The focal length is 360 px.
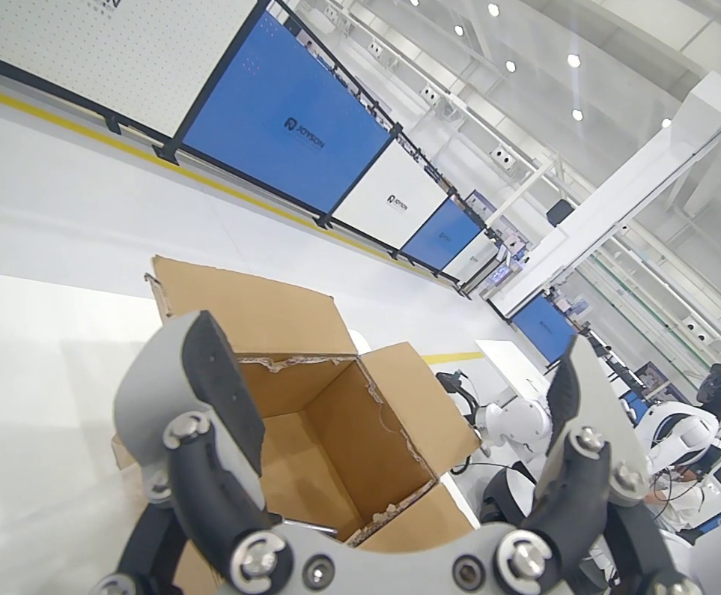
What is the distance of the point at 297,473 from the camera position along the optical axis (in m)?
0.541

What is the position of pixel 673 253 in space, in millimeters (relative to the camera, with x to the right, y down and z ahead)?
(5251, -764, 5468)

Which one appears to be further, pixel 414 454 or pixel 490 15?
pixel 490 15

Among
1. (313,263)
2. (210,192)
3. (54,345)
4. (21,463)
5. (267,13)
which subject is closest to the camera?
(21,463)

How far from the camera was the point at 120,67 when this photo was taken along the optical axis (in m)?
1.900

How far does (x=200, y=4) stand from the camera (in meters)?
1.880

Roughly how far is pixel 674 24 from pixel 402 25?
413.5cm

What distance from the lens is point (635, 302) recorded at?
5848mm

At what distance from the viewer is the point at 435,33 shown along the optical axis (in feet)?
20.229

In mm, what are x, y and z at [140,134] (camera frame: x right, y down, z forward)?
(-1334, -985, 2278)

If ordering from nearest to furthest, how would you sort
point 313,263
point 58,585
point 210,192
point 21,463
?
point 58,585 → point 21,463 → point 210,192 → point 313,263

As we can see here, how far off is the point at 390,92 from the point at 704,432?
6388 millimetres

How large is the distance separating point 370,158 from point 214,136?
4.355ft

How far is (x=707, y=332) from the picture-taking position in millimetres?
5199

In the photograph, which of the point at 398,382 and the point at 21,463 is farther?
the point at 398,382

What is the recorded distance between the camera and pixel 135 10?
1.764 m

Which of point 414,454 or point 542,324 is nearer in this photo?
point 414,454

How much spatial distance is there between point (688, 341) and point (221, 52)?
735.0 cm

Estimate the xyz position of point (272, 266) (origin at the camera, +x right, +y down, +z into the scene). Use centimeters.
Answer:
(-55.5, -19.6, 233.2)

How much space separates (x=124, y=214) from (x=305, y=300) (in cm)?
154.6

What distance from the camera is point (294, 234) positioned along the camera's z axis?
2916 millimetres

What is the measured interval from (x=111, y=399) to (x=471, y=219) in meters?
4.896

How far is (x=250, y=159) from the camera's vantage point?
8.669 feet
